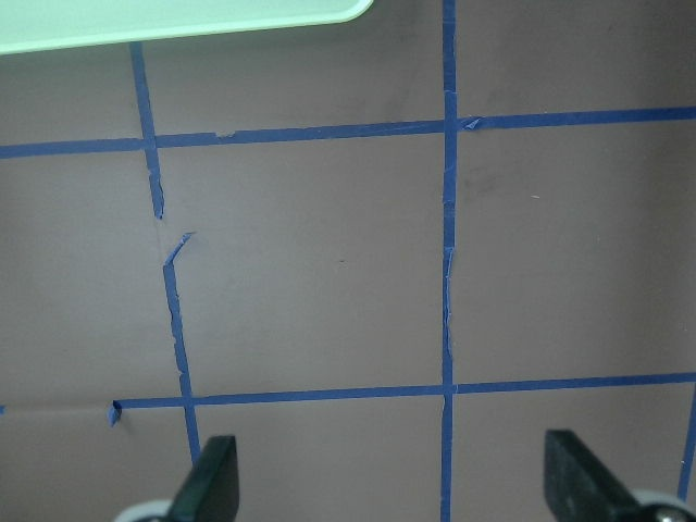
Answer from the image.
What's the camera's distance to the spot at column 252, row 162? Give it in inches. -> Maybe 16.2 in.
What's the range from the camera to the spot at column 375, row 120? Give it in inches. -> Close to 15.9 in.
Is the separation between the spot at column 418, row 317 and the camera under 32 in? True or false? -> true
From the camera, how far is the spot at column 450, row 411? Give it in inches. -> Maybe 18.8 in.
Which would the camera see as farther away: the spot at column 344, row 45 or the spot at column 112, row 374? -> the spot at column 112, row 374
